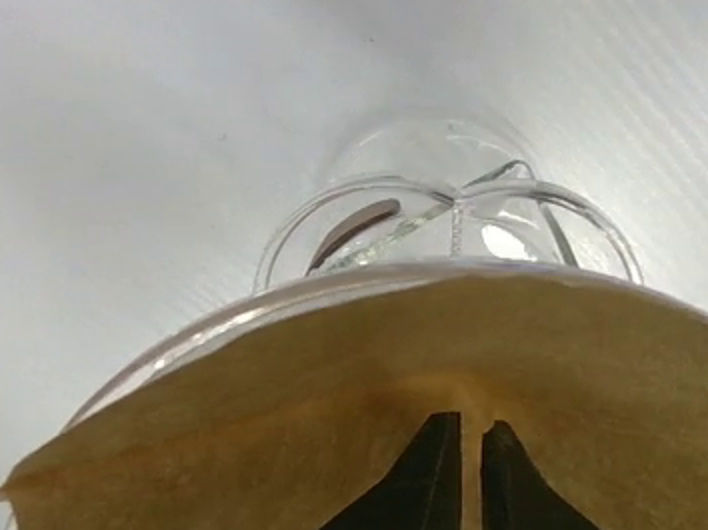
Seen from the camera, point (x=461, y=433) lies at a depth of 5.7in.
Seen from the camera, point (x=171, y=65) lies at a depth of 10.9in.
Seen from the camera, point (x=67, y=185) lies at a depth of 11.5in.
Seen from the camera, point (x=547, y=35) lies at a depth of 10.3in.
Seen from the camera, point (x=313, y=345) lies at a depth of 6.3in.
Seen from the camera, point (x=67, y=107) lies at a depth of 11.2in.
